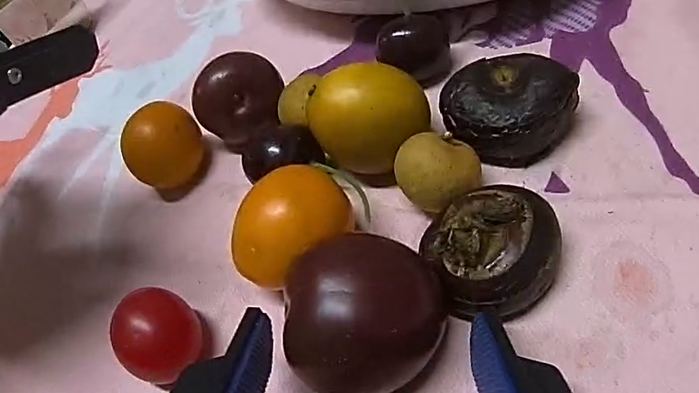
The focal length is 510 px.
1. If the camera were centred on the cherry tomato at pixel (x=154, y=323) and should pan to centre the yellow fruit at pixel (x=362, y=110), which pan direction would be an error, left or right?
Left
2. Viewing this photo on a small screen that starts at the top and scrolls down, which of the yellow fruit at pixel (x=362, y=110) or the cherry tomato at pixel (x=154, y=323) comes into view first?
The yellow fruit
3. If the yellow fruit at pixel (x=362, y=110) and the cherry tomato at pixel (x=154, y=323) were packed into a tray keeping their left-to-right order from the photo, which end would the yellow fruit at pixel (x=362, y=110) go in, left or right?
Right
